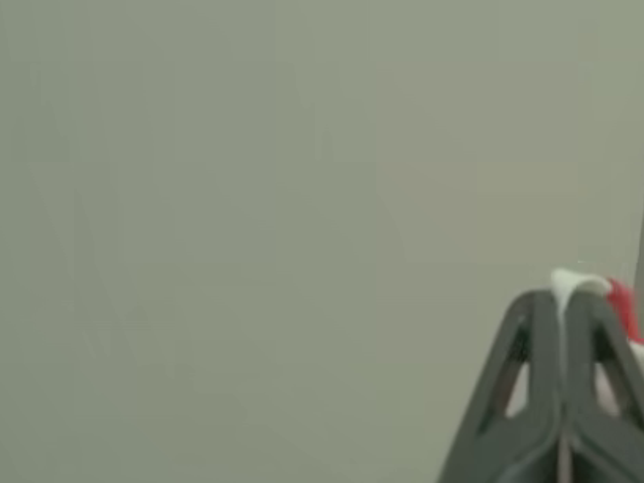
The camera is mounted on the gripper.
Estimate the distance from the camera to pixel (526, 99). Use cm.
Answer:
44.3 cm
Estimate the distance from the camera to pixel (369, 41). Use cm.
Answer:
43.7 cm
Estimate the distance from the camera to pixel (24, 430). Use cm.
Answer:
48.8 cm
Estimate the distance from the camera to pixel (614, 14). Use cm.
Answer:
43.1 cm
Estimate the distance from the camera to pixel (260, 58). Use cm.
Answer:
44.1 cm
